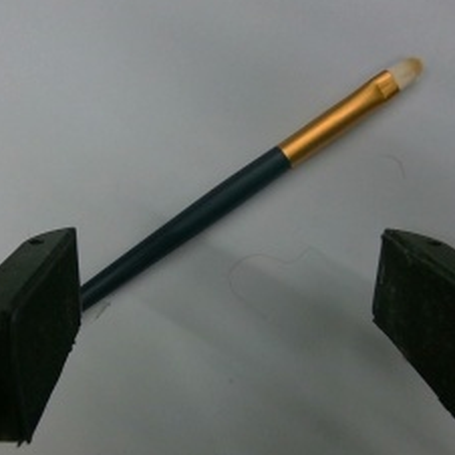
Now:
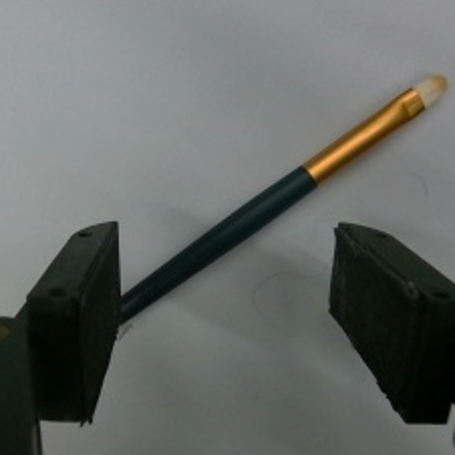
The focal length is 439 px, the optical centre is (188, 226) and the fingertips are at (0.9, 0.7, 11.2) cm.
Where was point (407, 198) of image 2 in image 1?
[384, 180]
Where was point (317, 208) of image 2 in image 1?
[292, 189]
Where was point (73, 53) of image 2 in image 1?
[60, 46]
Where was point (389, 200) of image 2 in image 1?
[366, 182]
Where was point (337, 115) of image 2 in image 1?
[313, 99]
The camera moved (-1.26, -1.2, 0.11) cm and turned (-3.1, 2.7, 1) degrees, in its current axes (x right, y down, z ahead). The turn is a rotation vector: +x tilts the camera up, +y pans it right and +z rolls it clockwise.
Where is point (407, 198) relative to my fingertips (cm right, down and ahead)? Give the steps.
Same point in image 1: (384, 180)
Lens distortion: small
Corrected for the turn = (384, 180) rotated by (3.1, -2.7, -1) degrees = (360, 154)
Disparity in x = 360 - 407 = -47 px
Pixels from centre = 360 - 188 = 172 px
Depth = (focal length * move right - pixels from centre * move ahead) / disparity = (439 * (-1.26) - 172 * 0.11) / (-47) = (-553.14 - 18.92) / (-47) = -572.06 / (-47) = 12.2 cm
Right of the camera = (x - centre x) * depth / focal length = (407 - 188) * 12.2 / 439 = 6.1 cm
Down from the camera = (y - centre y) * depth / focal length = (198 - 226) * 12.2 / 439 = -0.8 cm
Offset = (right, down, depth) - fingertips = (6.1, -0.8, 12.2) - (0.9, 0.7, 11.2) = (5.2, -1.5, 1.0) cm
Would the fingertips close on that exact spot? no
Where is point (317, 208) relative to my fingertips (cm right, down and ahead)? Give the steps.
Same point in image 1: (292, 189)
Lens distortion: small
Corrected for the turn = (292, 189) rotated by (3.1, -2.7, -1) degrees = (270, 164)
Disparity in x = 270 - 317 = -47 px
Pixels from centre = 270 - 188 = 82 px
Depth = (focal length * move right - pixels from centre * move ahead) / disparity = (439 * (-1.26) - 82 * 0.11) / (-47) = (-553.14 - 9.02) / (-47) = -562.16 / (-47) = 12.0 cm
Right of the camera = (x - centre x) * depth / focal length = (317 - 188) * 12.0 / 439 = 3.5 cm
Down from the camera = (y - centre y) * depth / focal length = (208 - 226) * 12.0 / 439 = -0.5 cm
Offset = (right, down, depth) - fingertips = (3.5, -0.5, 12.0) - (0.9, 0.7, 11.2) = (2.6, -1.2, 0.8) cm
Would the fingertips close on that exact spot? maybe
